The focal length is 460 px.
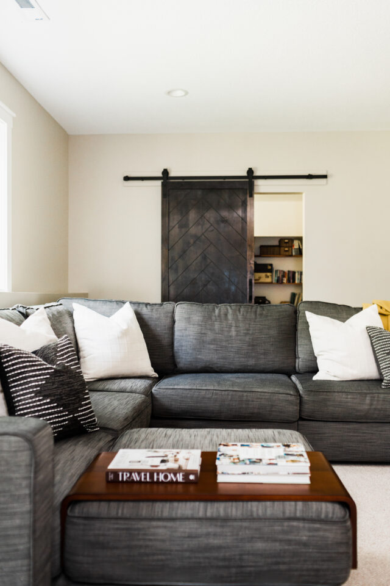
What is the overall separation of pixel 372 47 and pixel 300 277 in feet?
14.1

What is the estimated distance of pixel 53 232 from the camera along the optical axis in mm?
4707

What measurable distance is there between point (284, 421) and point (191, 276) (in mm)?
2791

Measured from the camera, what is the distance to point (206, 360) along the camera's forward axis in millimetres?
3072

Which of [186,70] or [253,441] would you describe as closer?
[253,441]

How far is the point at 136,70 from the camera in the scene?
3.68 meters

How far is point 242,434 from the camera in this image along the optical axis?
1.78 metres

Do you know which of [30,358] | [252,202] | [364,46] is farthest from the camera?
[252,202]

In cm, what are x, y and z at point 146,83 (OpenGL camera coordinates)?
(-41, 177, -392)

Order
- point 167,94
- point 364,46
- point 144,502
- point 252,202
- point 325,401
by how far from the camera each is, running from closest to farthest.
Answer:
1. point 144,502
2. point 325,401
3. point 364,46
4. point 167,94
5. point 252,202

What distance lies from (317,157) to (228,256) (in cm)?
145

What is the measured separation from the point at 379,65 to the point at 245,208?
1.93 metres

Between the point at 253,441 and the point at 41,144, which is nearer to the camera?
the point at 253,441

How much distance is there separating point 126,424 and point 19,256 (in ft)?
7.74

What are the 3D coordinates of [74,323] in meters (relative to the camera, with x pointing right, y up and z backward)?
(-0.75, -0.19, -2.88)

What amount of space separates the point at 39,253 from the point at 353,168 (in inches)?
134

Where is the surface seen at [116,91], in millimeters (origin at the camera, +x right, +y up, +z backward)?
(-692, 1775, -4082)

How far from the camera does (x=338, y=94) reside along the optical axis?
412 centimetres

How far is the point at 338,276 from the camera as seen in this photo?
5031mm

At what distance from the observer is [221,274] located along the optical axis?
5137 millimetres

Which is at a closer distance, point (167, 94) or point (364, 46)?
point (364, 46)

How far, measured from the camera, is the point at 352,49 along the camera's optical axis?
3357mm

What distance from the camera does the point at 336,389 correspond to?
2.58 m
